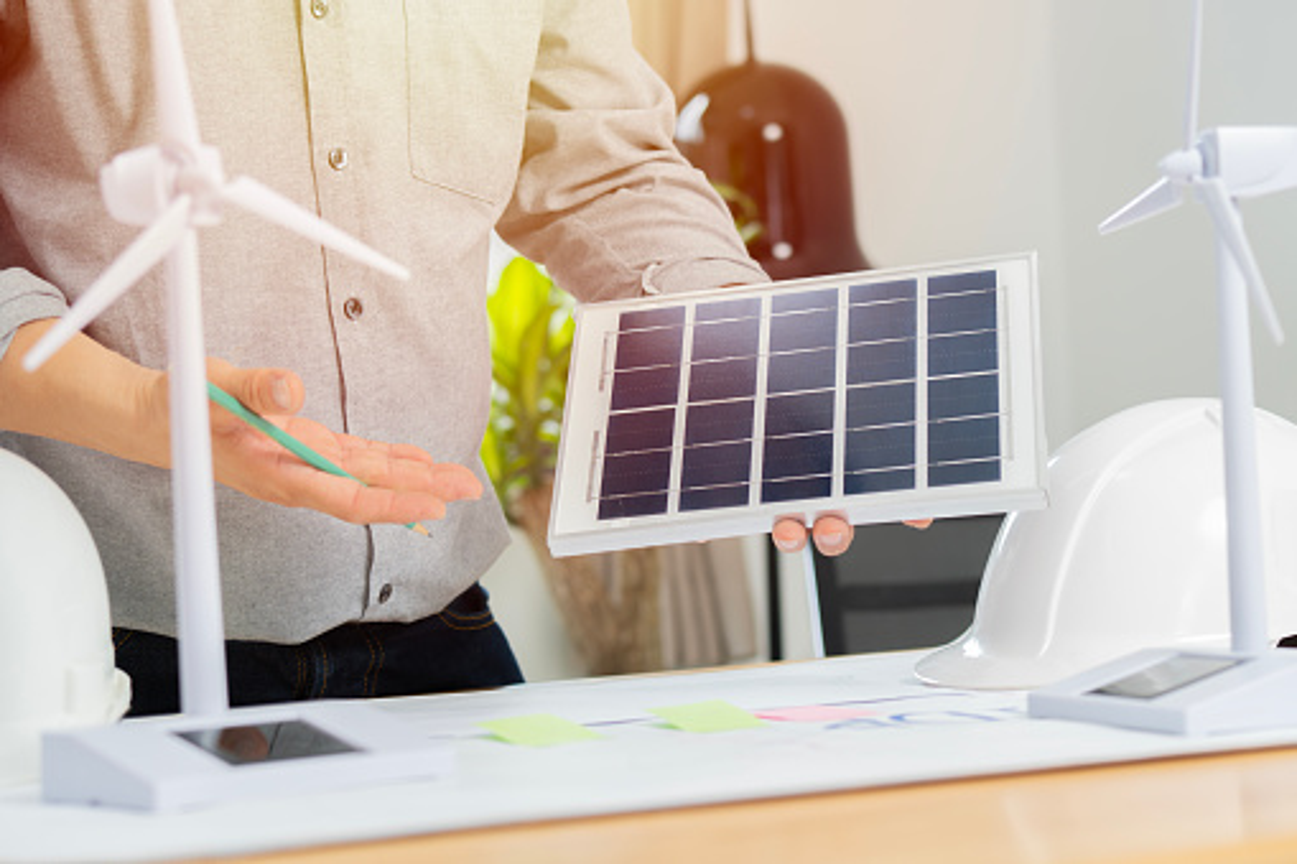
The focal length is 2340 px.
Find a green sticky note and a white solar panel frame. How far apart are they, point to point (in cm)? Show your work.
Green sticky note: pixel (538, 730), depth: about 149.1 cm
White solar panel frame: pixel (854, 508), depth: about 161.7 cm
Gap in the image plane: about 25.3 cm
Depth gap = 161.7 - 149.1 = 12.6 cm
Total distance = sqrt(gap in the image plane^2 + depth gap^2) = sqrt(25.3^2 + 12.6^2) = 28.3 cm
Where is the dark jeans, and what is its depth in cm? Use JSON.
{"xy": [337, 661], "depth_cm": 187.1}
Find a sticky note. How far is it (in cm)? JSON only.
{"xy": [814, 714], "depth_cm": 152.4}
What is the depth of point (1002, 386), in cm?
165.4
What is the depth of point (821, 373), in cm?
170.7
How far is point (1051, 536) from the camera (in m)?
1.705
